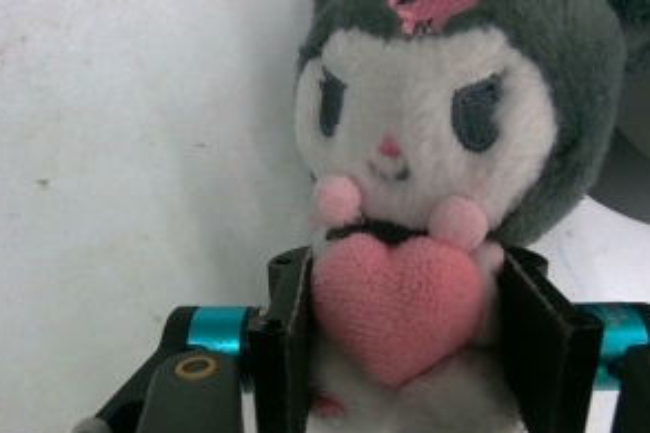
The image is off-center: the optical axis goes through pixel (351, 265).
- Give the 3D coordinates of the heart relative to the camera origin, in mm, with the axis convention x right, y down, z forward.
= (6, 4, 71)
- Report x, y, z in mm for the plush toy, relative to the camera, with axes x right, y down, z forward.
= (17, -28, 78)
